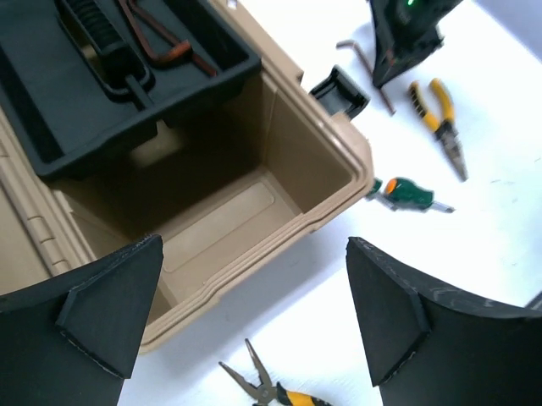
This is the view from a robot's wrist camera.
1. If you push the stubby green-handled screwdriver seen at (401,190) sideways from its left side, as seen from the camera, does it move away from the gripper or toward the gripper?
Away from the gripper
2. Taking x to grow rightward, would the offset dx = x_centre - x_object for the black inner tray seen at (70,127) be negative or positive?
Positive
